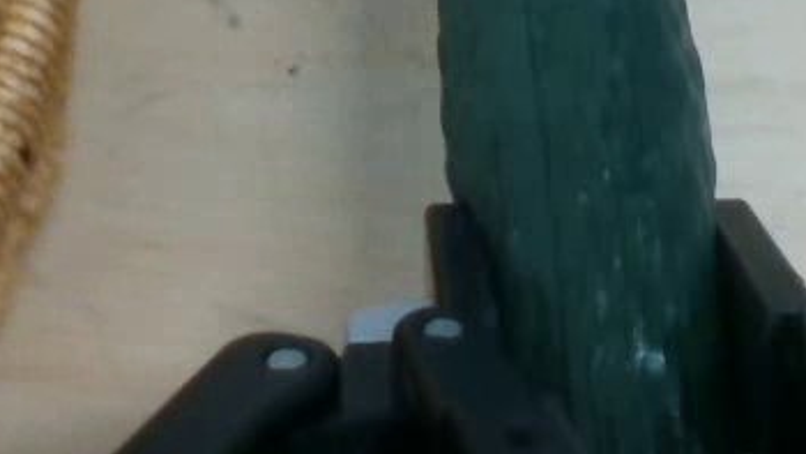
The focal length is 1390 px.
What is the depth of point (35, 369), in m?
0.271
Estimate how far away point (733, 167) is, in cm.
26.8
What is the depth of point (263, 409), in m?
0.134
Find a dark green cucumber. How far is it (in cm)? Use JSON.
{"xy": [574, 79], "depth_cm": 17.8}
